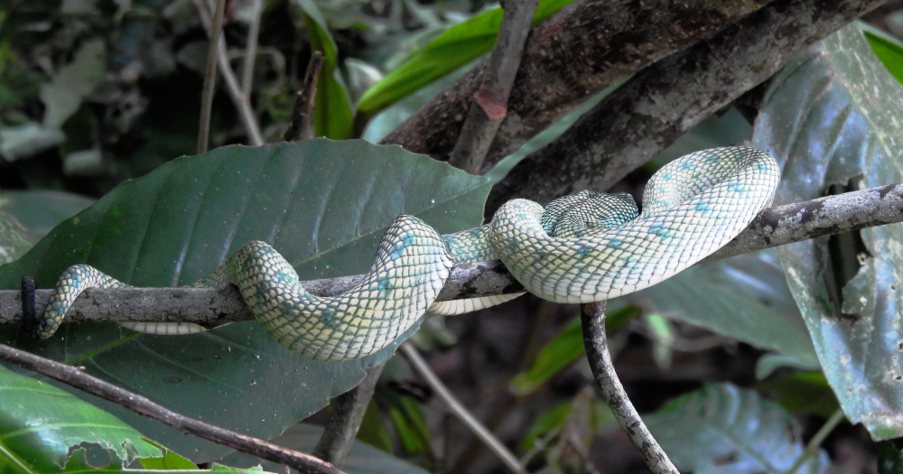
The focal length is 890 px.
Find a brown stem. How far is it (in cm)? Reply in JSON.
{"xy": [305, 102], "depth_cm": 57.4}
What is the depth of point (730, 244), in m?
0.447
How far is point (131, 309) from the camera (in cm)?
42.9
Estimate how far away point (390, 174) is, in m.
0.512
